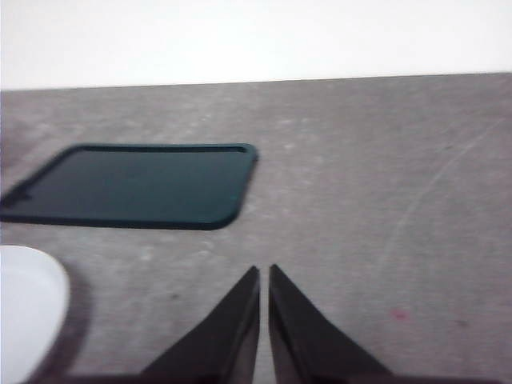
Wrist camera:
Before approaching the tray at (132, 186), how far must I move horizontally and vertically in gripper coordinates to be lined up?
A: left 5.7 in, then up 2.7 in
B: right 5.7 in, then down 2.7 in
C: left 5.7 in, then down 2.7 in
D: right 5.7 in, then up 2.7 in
C: left 5.7 in, then down 2.7 in
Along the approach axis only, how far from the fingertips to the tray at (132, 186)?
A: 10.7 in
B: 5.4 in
A: 10.7 in
